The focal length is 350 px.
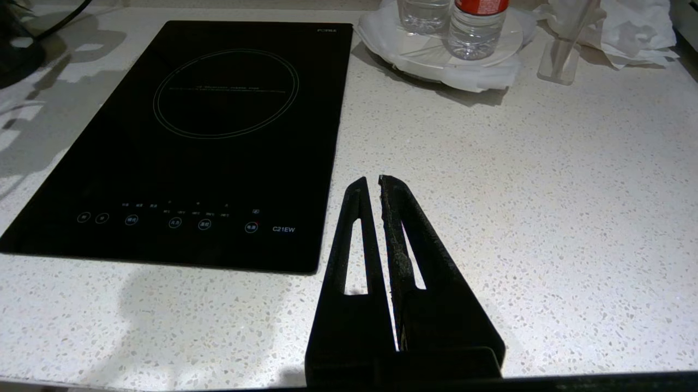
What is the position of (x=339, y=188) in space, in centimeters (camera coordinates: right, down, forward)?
(-1.1, -0.7, 36.8)

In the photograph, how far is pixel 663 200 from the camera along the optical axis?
0.354 metres

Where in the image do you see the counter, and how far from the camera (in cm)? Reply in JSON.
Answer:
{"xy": [545, 218], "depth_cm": 34.4}

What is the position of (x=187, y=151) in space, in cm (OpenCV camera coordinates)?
(-18.4, -5.0, 39.8)

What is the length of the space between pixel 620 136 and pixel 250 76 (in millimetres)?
468

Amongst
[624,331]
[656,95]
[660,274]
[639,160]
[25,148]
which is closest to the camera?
[624,331]

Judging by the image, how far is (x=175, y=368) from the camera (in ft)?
0.884

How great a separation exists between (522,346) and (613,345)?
0.071 metres

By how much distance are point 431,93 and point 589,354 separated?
1.080 feet

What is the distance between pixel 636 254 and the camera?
319 mm

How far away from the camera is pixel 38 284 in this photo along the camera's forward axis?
31.3cm

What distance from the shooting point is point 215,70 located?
490 millimetres

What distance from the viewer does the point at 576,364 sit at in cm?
26.6

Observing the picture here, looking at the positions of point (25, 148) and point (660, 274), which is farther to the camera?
point (25, 148)

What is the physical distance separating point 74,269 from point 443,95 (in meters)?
0.445

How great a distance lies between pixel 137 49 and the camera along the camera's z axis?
538mm

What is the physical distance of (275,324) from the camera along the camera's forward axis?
288 mm

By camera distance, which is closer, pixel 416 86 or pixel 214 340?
pixel 214 340
